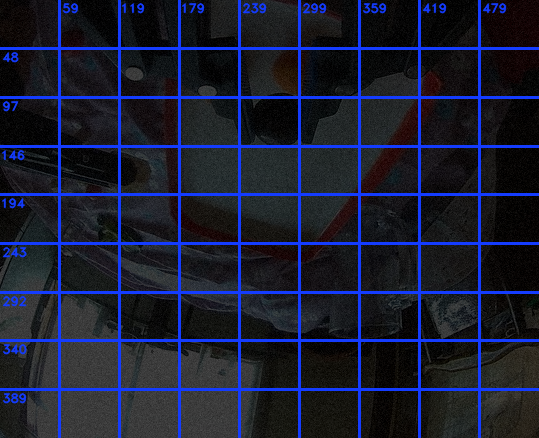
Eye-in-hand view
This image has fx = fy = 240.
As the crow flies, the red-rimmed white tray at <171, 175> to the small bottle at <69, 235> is 47.0cm.
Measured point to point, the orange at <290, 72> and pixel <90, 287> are 194.4cm apart.
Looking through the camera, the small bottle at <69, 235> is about 47.1cm away.
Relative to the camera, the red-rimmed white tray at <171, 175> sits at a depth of 26.1cm.
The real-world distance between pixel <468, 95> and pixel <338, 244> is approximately 22.5cm.
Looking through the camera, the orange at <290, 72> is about 14.6cm away.
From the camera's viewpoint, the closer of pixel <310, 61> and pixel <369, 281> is pixel <310, 61>.
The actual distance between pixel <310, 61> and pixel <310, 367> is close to 179.3cm.
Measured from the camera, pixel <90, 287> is 139.2cm away.
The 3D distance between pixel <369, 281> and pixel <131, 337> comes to 174.5cm.
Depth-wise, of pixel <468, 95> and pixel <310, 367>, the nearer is pixel <468, 95>.
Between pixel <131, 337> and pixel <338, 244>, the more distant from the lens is pixel <131, 337>.
